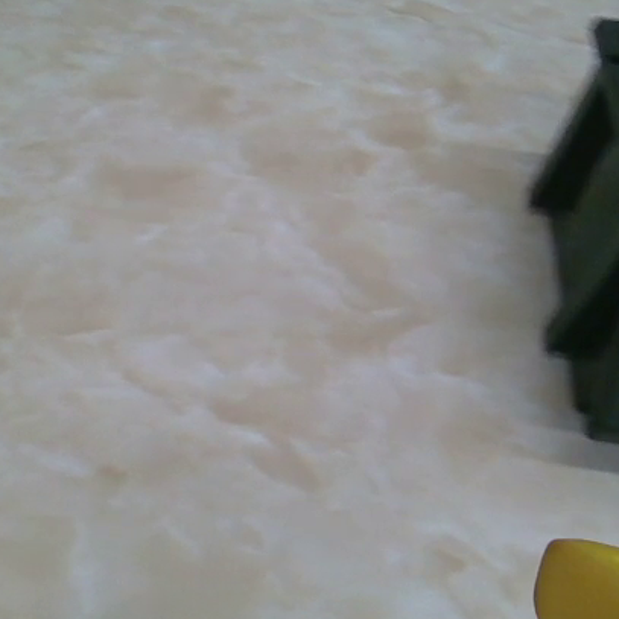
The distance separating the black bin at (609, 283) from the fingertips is 185 millimetres.
